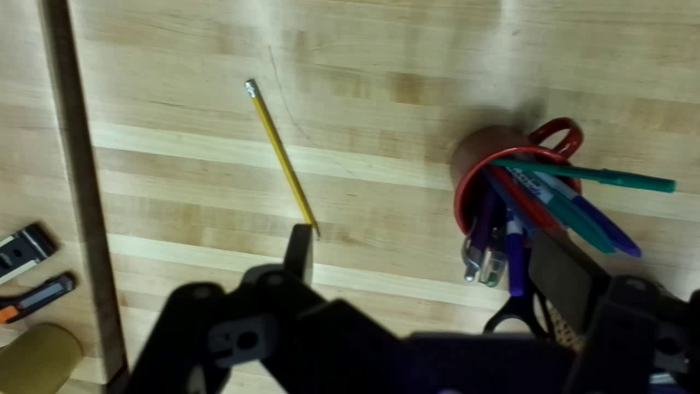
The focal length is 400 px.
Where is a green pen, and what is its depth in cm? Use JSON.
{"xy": [567, 212], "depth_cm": 28.0}
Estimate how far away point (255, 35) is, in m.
0.356
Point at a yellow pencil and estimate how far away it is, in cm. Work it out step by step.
Position in the image: (251, 86)
Endpoints: (248, 80), (319, 237)
Apparent size = sqrt((319 - 248)^2 + (237 - 80)^2) = 172 px
Actual size ≈ 17.3 cm
Depth = focal length * actual size / apparent size = 400 * 17.3 / 172 = 40.2 cm
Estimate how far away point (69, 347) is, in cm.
53.3
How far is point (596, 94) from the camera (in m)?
0.344
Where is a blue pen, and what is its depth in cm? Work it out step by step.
Position in the image: (514, 226)
Endpoints: (513, 213), (519, 296)
Apparent size = sqrt((519 - 513)^2 + (296 - 213)^2) = 83 px
Actual size ≈ 6.0 cm
Depth = focal length * actual size / apparent size = 400 * 6.0 / 83 = 28.9 cm
